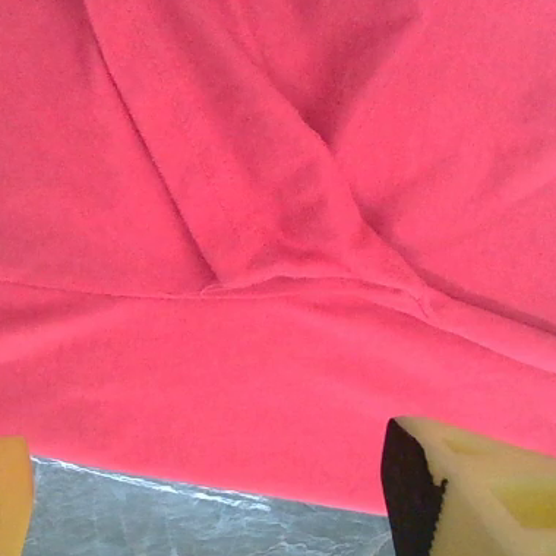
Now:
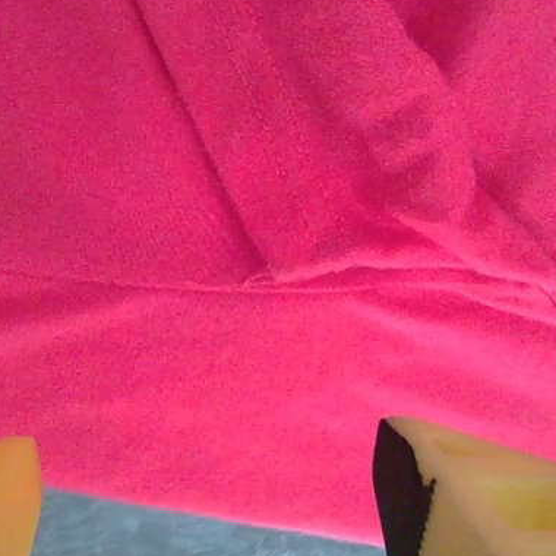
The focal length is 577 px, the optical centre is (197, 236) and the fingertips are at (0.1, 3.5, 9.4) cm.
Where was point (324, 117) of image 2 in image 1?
[250, 174]
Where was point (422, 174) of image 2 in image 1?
[319, 212]
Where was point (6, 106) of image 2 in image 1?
[34, 169]
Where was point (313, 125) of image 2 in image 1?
[244, 179]
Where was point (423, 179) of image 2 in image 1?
[320, 215]
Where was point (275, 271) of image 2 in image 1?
[223, 282]
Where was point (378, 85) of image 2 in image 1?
[284, 153]
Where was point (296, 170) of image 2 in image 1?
[234, 210]
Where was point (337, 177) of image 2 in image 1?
[262, 214]
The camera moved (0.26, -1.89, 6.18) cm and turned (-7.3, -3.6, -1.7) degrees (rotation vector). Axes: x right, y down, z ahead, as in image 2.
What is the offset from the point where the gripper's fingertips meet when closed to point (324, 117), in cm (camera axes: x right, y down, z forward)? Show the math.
Same point in image 1: (250, 174)
Lens distortion: small
Corrected for the turn = (250, 174) rotated by (7.3, 3.6, 1.7) degrees = (291, 100)
Disparity in x = 291 - 324 = -33 px
Pixels from centre = 291 - 197 = 94 px
Depth = (focal length × move right - pixels from centre × move ahead) / disparity = (577 × 0.26 - 94 × 6.18) / (-33) = (150.02 - 580.92) / (-33) = -430.9 / (-33) = 13.1 cm
Right of the camera = (x - centre x) × depth / focal length = (324 - 197) × 13.1 / 577 = 2.9 cm
Down from the camera = (y - centre y) × depth / focal length = (117 - 236) × 13.1 / 577 = -2.7 cm
From the fingertips = (right, down, depth) - fingertips = (2.9, -2.7, 13.1) - (0.1, 3.5, 9.4) = (2.8, -6.2, 3.7) cm
Would the fingertips close on that exact spot? no
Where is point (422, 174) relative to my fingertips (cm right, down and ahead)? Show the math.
Same point in image 1: (319, 212)
Lens distortion: small
Corrected for the turn = (319, 212) rotated by (7.3, 3.6, 1.7) degrees = (361, 141)
Disparity in x = 361 - 422 = -61 px
Pixels from centre = 361 - 197 = 164 px
Depth = (focal length × move right - pixels from centre × move ahead) / disparity = (577 × 0.26 - 164 × 6.18) / (-61) = (150.02 - 1013.52) / (-61) = -863.5 / (-61) = 14.2 cm
Right of the camera = (x - centre x) × depth / focal length = (422 - 197) × 14.2 / 577 = 5.5 cm
Down from the camera = (y - centre y) × depth / focal length = (174 - 236) × 14.2 / 577 = -1.5 cm
From the fingertips = (right, down, depth) - fingertips = (5.5, -1.5, 14.2) - (0.1, 3.5, 9.4) = (5.4, -5.0, 4.8) cm
Would the fingertips close on that exact spot? no
